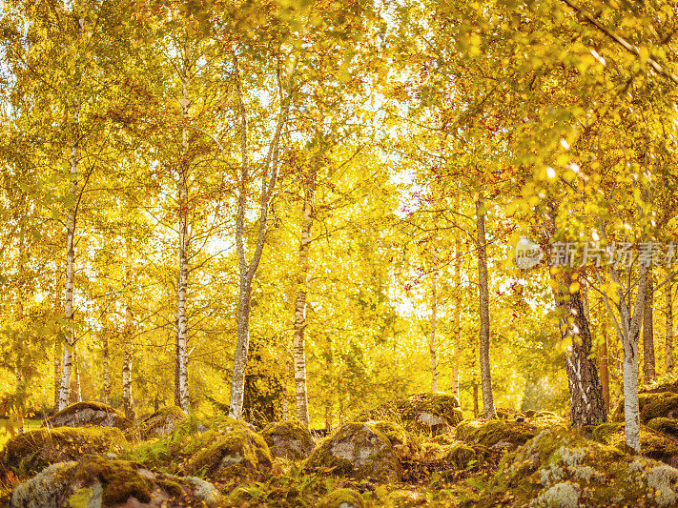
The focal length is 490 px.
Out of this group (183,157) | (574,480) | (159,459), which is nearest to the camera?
(574,480)

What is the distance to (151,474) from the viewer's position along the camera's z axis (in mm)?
4581

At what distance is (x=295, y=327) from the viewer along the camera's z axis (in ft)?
45.9

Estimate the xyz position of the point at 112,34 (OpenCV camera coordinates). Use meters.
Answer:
(-5.68, -5.49, 12.42)

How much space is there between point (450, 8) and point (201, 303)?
44.4 feet

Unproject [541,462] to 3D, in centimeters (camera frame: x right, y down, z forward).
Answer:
(204, 210, 494)

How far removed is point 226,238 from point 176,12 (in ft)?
20.7

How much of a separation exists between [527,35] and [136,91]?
33.8 ft

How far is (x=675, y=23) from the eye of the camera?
395 centimetres

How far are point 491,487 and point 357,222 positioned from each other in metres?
9.58

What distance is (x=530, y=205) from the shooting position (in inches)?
146

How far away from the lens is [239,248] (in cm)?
1047

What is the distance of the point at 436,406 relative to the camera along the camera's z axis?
1068 centimetres

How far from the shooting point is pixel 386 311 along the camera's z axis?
16996mm

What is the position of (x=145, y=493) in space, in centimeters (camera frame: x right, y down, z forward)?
(-159, 197, 408)

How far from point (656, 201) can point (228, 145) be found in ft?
31.0

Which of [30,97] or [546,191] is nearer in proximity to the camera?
[546,191]

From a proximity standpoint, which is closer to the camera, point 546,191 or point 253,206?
point 546,191

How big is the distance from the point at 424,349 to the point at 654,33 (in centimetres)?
2320

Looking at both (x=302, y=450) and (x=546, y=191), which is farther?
(x=302, y=450)

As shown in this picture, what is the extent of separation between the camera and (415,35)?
859 cm

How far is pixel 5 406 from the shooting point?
4141mm

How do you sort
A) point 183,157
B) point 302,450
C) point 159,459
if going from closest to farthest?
point 159,459, point 302,450, point 183,157
